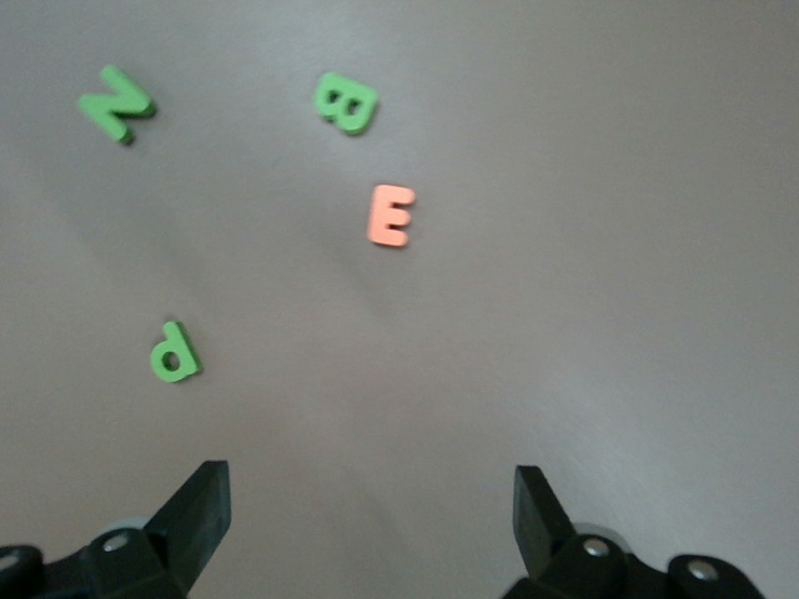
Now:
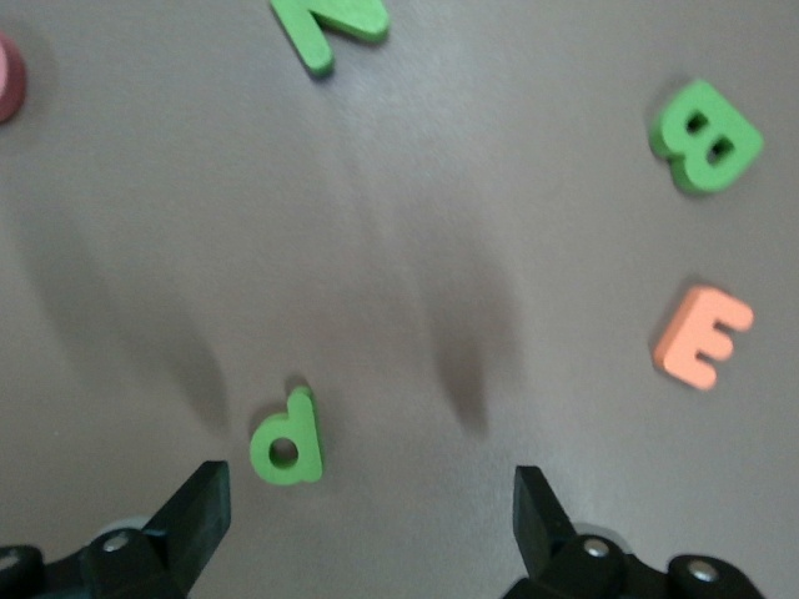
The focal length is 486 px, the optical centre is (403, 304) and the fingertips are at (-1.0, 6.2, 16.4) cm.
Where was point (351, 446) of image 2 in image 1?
[213, 348]
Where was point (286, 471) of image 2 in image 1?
[175, 371]
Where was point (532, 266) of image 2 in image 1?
[277, 208]
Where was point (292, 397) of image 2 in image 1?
[166, 327]
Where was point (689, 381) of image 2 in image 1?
[390, 243]
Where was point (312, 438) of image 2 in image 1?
[183, 346]
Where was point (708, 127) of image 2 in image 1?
[342, 96]
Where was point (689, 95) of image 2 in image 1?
[325, 83]
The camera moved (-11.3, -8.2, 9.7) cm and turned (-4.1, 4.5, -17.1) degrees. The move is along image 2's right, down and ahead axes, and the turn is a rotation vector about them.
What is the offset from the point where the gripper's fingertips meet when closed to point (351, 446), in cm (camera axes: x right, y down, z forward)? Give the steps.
Same point in image 1: (213, 348)
Lens distortion: small
With the camera's turn undone = (213, 348) rotated by (4.1, -4.5, 17.1) degrees = (168, 249)
Shift in y = 249 - 446 = -197 px
Pixels from centre = 249 - 304 = -55 px
Depth = (focal length * move down - pixels from centre * move ahead) / shift = (486 * (-8.2) - (-55) * 9.7) / (-197) = (-3985.2 - (-533.5)) / (-197) = -3451.7 / (-197) = 17.5 cm
Right of the camera = (x - centre x) * depth / focal length = (351 - 403) * 17.5 / 486 = -1.9 cm
Down from the camera = (y - centre y) * depth / focal length = (446 - 304) * 17.5 / 486 = 5.1 cm
From the fingertips = (right, down, depth) - fingertips = (-1.9, 5.1, 17.5) - (-1.0, 6.2, 16.4) = (-0.9, -1.1, 1.1) cm
Between the fingers? maybe
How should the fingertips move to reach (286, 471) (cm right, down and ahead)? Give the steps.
Same point in image 1: (175, 371)
Lens distortion: small
With the camera's turn undone = (175, 371) rotated by (4.1, -4.5, 17.1) degrees = (123, 260)
Shift in y = 260 - 471 = -211 px
Pixels from centre = 260 - 304 = -44 px
Depth = (focal length * move down - pixels from centre * move ahead) / shift = (486 * (-8.2) - (-44) * 9.7) / (-211) = (-3985.2 - (-426.8)) / (-211) = -3558.4 / (-211) = 16.9 cm
Right of the camera = (x - centre x) * depth / focal length = (286 - 403) * 16.9 / 486 = -4.1 cm
Down from the camera = (y - centre y) * depth / focal length = (471 - 304) * 16.9 / 486 = 5.8 cm
From the fingertips = (right, down, depth) - fingertips = (-4.1, 5.8, 16.9) - (-1.0, 6.2, 16.4) = (-3.1, -0.4, 0.5) cm
Between the fingers? maybe
